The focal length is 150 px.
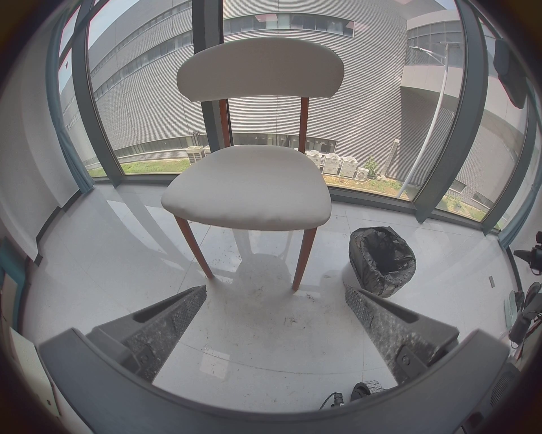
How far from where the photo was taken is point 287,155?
0.44m

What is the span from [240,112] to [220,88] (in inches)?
18.29

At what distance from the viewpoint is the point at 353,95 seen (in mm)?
557

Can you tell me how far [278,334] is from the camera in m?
0.45

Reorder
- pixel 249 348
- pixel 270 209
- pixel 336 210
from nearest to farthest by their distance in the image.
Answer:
pixel 270 209
pixel 249 348
pixel 336 210

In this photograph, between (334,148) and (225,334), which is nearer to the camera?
(225,334)

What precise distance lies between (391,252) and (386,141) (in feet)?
2.17

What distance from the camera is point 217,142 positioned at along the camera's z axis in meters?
0.72

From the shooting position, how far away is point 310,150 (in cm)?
82.5

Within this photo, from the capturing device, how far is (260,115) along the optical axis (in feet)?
2.39

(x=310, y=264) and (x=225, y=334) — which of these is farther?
(x=310, y=264)

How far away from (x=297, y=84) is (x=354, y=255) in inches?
21.55

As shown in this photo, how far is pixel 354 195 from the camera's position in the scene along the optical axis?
91.6 cm

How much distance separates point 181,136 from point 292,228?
1.05 meters

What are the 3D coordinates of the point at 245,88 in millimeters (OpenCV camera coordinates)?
(-75, -375, 339)

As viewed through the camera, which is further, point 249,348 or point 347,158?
point 347,158

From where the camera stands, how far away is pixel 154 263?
0.62m

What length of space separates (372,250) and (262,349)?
1.811 ft

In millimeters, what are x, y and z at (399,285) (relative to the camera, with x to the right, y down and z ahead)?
(400, 213, 343)

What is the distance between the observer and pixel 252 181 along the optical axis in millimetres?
335

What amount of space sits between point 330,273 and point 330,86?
69.4cm

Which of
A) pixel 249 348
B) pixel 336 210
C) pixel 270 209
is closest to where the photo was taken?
pixel 270 209

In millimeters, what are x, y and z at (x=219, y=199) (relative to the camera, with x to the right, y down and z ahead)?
(-107, -37, 295)
